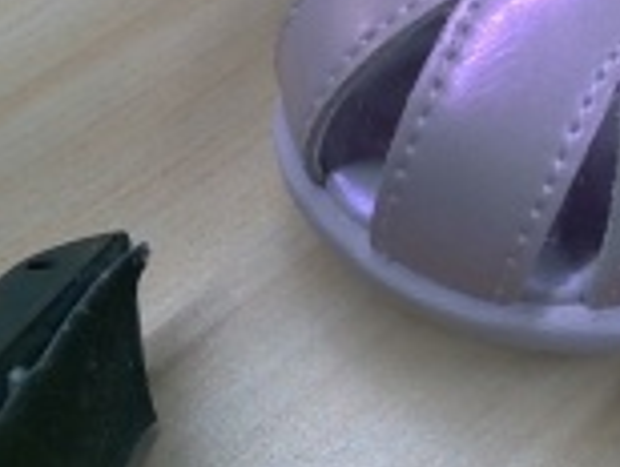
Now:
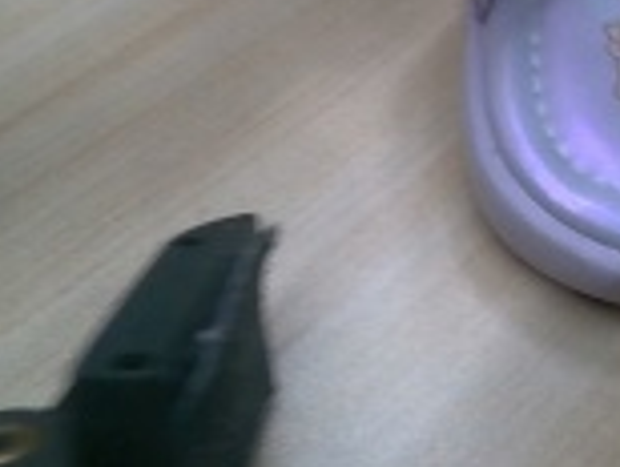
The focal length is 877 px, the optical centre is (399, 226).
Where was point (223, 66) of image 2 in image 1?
[105, 124]
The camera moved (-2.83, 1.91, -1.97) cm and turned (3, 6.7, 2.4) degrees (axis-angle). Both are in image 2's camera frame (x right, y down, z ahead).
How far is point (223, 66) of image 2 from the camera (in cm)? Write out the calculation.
Match in image 1: (105, 124)
Lens distortion: small
With the camera's turn undone = (105, 124) rotated by (-3, -6.7, -2.4) degrees = (-16, 182)
Disparity in x = -16 − 223 = -239 px
Pixels from centre = -16 − 399 = -415 px
Depth = (focal length × move right − pixels from centre × move ahead) / disparity = (877 × (-2.83) − (-415) × (-1.97)) / (-239) = (-2481.91 − 817.55) / (-239) = -3299.46 / (-239) = 13.8 cm
